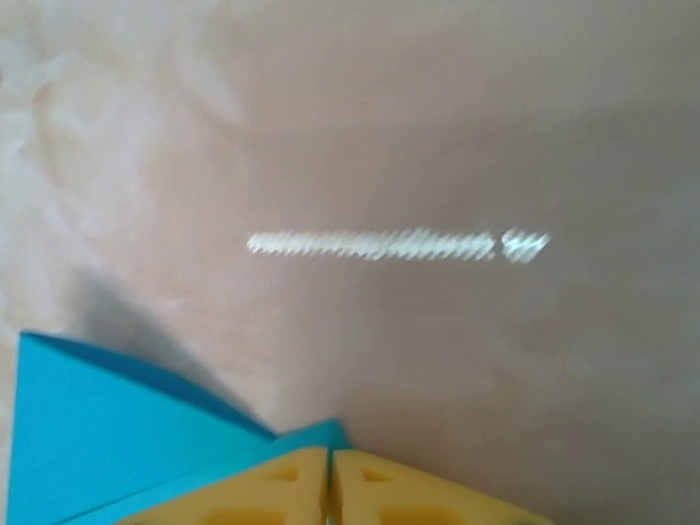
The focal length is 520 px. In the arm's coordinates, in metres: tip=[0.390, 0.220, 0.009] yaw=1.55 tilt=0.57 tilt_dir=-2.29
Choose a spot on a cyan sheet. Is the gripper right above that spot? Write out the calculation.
Cyan sheet: at (106, 456)
Spot straight below the gripper: (340, 467)
Offset right in the image ≈ -0.052 m
Offset up in the image ≈ -0.005 m (measured parallel to the ground, though from here the point appears above the landing spot)
Image right, in the arm's axes = (cos(yaw), sin(yaw)) = (cos(1.55), sin(1.55)) = (0.021, 1.000)
Image up, in the arm's axes = (-sin(yaw), cos(yaw)) = (-1.000, 0.021)
Move = offset right · image right + offset up · image up = -0.052 · (0.021, 1.000) + (-0.005) · (-1.000, 0.021) = (0.004, -0.052) m
Goal = tip + move = (0.390, 0.220) + (0.004, -0.052) = (0.394, 0.168) m
Length of the move = √(0.004² + (-0.052)²) = 0.052 m
Lined up (within 0.02 m)? 0.052 ≥ 0.02, so no
